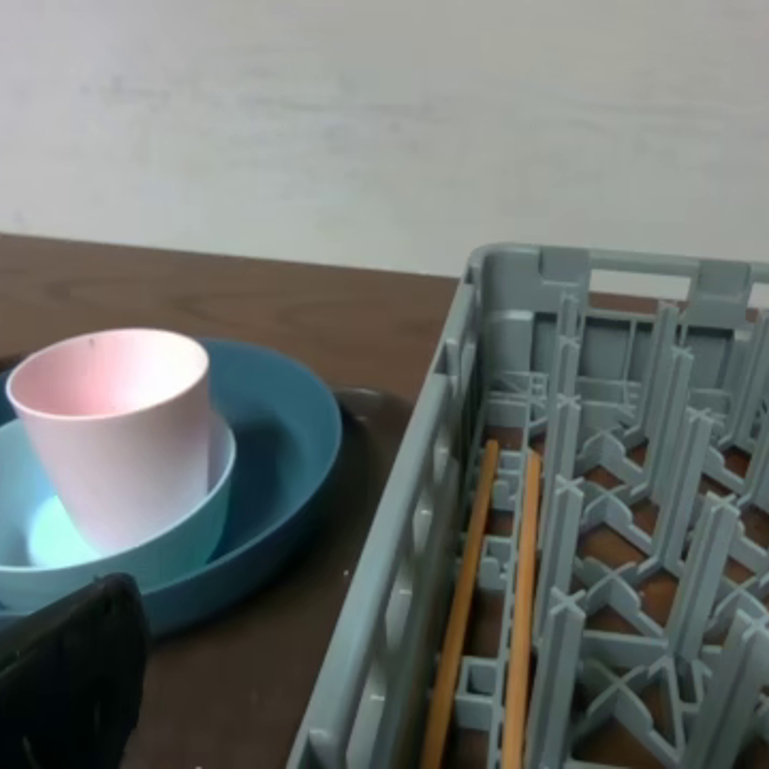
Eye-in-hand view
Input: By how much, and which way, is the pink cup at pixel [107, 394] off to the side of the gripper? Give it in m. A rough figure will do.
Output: 0.17 left
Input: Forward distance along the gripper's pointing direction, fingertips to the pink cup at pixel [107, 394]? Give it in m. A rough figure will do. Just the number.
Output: 0.21
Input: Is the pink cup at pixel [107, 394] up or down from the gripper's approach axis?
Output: down
